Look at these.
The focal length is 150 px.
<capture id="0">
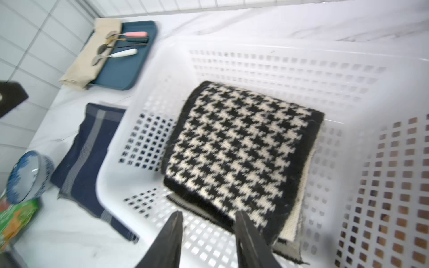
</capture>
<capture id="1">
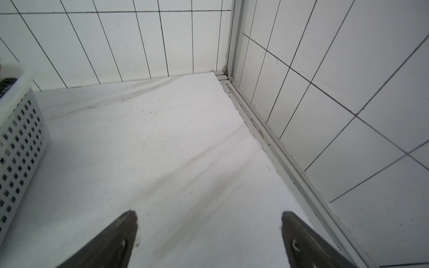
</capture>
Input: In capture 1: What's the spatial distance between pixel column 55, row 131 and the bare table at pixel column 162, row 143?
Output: 202 mm
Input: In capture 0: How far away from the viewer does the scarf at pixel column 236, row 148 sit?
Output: 215 mm
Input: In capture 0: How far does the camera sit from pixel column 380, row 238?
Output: 143 mm
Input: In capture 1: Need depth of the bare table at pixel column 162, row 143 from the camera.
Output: 268 mm
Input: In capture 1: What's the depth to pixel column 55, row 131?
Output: 276 mm
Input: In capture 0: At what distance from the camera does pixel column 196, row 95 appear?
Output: 252 mm
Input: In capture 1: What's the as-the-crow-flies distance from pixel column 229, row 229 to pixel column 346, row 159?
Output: 204 mm
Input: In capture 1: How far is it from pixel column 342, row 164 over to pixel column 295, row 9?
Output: 261 mm
